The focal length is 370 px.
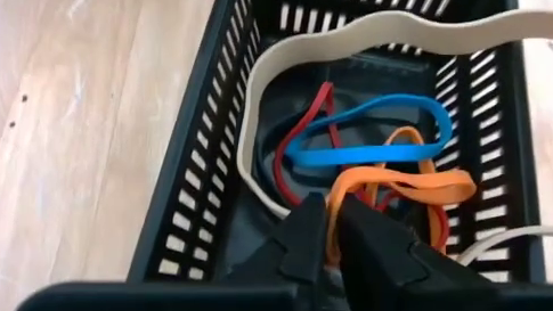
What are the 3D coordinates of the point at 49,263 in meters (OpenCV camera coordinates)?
(-0.089, 0.042, 0.149)

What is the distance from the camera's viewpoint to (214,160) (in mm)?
137

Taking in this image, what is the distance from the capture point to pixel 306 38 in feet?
0.508

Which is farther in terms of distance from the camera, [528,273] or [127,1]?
[127,1]

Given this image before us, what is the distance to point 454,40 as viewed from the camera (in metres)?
0.135

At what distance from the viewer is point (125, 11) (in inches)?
7.63

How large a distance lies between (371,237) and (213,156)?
2.94 inches

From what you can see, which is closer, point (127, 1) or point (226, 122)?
point (226, 122)

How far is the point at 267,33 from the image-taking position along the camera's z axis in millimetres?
180

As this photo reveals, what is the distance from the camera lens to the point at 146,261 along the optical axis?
0.102 meters

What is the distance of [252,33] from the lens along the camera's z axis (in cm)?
16.3

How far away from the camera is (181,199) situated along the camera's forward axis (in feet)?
0.395

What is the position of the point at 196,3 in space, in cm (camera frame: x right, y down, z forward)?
(-4.3, -8.2, 19.8)

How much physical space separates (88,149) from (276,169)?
0.084 metres

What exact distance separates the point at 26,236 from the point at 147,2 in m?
0.126

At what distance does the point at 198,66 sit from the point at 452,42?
9.4 cm

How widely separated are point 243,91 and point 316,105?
0.033 meters

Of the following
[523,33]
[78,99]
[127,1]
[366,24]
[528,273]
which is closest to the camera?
[528,273]

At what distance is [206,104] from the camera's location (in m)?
0.125

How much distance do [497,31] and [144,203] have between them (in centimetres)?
15.2

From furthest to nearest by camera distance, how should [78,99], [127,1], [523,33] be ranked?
[127,1] → [78,99] → [523,33]

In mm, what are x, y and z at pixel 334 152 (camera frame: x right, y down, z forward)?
(23, -1, 145)

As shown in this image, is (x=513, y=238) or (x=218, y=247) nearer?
(x=513, y=238)
